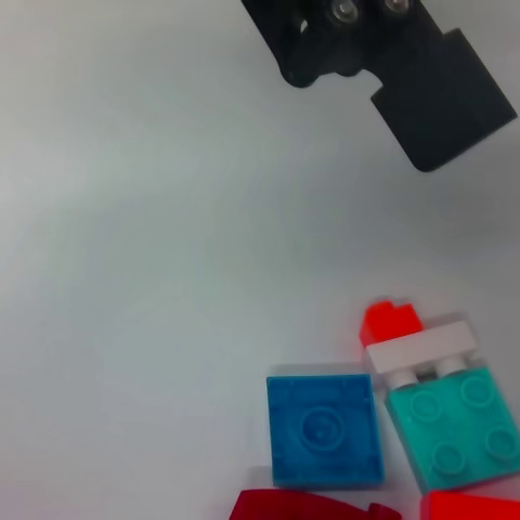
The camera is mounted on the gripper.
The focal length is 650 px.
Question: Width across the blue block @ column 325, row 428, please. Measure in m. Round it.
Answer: 0.03

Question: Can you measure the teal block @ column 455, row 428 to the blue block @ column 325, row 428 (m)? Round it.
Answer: 0.04

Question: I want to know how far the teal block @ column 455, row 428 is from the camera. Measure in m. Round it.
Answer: 0.19

